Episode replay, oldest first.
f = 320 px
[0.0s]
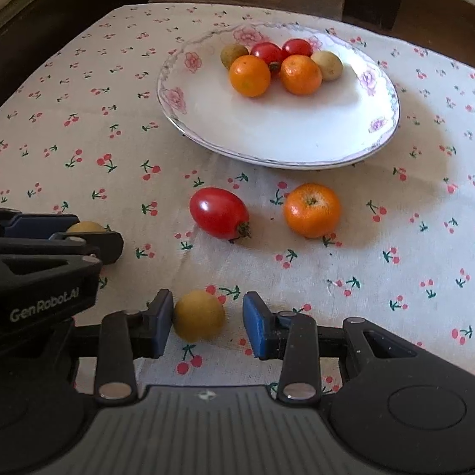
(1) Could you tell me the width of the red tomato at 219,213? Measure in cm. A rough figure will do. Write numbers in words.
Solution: Four centimetres
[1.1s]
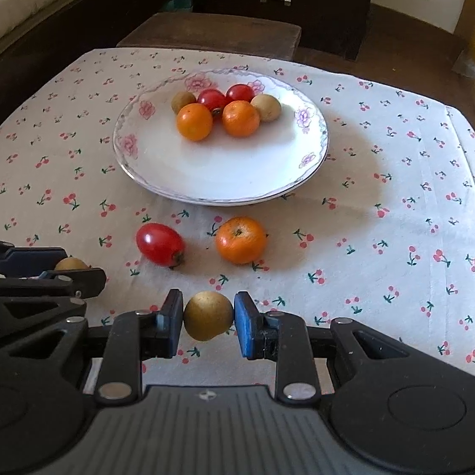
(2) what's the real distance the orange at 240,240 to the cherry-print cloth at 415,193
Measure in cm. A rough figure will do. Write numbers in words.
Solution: Eighteen centimetres
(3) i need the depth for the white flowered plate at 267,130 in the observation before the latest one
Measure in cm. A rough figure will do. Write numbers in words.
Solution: Twenty-two centimetres
